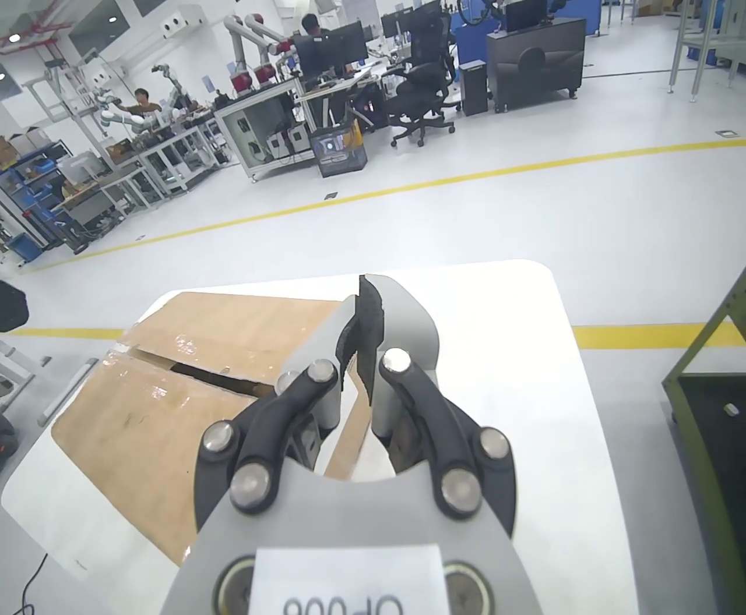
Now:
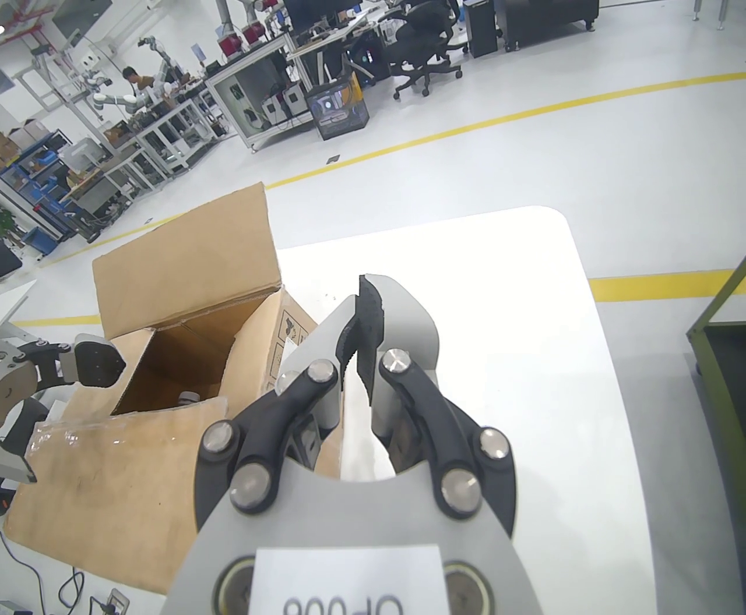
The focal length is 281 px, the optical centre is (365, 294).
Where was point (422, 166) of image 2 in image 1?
[415, 209]
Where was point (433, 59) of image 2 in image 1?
[429, 114]
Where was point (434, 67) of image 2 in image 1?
[429, 121]
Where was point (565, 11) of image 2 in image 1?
[551, 79]
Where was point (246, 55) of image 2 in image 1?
[256, 93]
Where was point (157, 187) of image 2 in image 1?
[152, 205]
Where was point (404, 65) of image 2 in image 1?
[402, 117]
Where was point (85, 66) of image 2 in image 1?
[95, 82]
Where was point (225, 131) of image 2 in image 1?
[227, 160]
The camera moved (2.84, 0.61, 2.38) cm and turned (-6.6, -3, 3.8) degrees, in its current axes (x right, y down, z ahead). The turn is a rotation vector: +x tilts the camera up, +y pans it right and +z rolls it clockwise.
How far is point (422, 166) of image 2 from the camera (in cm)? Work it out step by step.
In image 1: (415, 209)
Lens distortion: small
Corrected for the turn = (415, 209) rotated by (6.6, 3, -3.8) degrees = (426, 167)
Parallax in x = 426 - 422 = 4 px, too small to triangulate
Depth ≈ 186.7 cm
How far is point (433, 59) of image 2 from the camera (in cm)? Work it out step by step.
In image 1: (429, 114)
Lens distortion: too large to triangulate
Depth ≈ 278.4 cm
